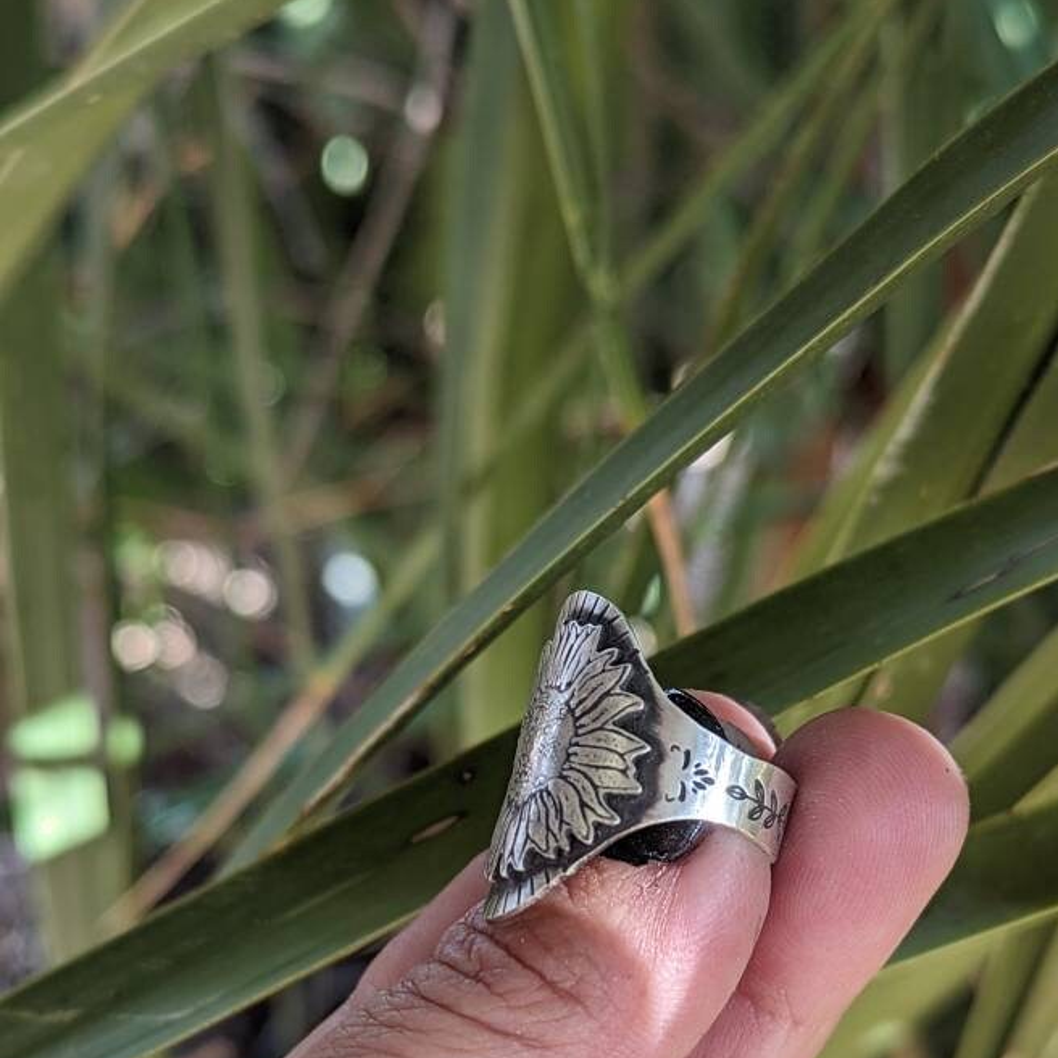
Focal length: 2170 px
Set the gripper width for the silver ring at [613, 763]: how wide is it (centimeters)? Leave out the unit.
2.3
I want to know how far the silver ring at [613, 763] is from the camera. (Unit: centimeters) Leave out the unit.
18.5
